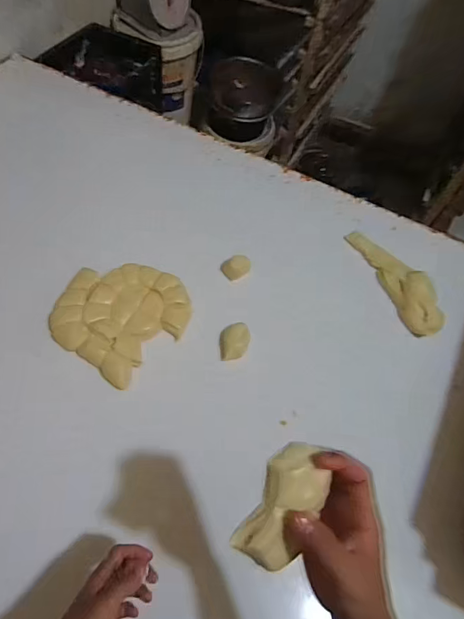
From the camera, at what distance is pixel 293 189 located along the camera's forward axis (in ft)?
3.13

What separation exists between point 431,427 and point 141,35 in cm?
140.4

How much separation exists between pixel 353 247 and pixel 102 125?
719 millimetres

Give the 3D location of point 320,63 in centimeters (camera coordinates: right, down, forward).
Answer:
(30.8, -89.8, 152.4)

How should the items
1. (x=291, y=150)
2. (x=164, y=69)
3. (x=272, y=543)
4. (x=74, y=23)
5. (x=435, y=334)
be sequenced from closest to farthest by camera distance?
(x=272, y=543) < (x=435, y=334) < (x=74, y=23) < (x=164, y=69) < (x=291, y=150)

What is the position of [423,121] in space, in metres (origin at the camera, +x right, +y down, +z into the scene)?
(0.822, -0.833, 1.919)

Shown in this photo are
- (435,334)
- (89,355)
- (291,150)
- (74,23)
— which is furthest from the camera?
(291,150)

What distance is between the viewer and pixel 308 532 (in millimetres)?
302

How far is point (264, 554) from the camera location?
31.1 centimetres

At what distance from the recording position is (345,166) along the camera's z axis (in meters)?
2.23

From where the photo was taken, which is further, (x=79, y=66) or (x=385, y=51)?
(x=385, y=51)

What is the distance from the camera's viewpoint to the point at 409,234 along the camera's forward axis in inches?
36.63

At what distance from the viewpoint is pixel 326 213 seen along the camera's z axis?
2.986 ft

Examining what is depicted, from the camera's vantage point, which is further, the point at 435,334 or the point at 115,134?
the point at 115,134

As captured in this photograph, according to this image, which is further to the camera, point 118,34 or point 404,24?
point 404,24

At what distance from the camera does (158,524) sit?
0.56 m

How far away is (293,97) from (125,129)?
81.9cm

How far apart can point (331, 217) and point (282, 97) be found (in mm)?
905

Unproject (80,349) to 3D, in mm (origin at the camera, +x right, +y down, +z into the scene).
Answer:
(-256, 66, 650)

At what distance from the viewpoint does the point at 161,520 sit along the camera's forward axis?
56.7cm

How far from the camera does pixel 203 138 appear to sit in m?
1.00

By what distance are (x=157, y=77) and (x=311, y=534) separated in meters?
1.46

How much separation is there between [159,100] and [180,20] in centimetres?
24.7
